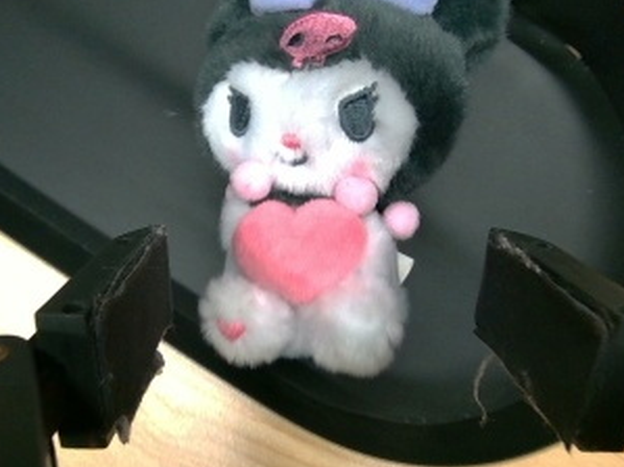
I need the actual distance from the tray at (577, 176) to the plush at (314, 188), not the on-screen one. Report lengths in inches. 3.9 in
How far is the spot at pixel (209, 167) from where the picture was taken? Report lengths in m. 0.157 m
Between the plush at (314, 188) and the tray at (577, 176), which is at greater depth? The tray
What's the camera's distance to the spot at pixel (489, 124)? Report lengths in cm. 16.0 cm
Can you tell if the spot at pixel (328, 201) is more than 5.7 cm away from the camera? Yes
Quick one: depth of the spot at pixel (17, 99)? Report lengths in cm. 15.7 cm
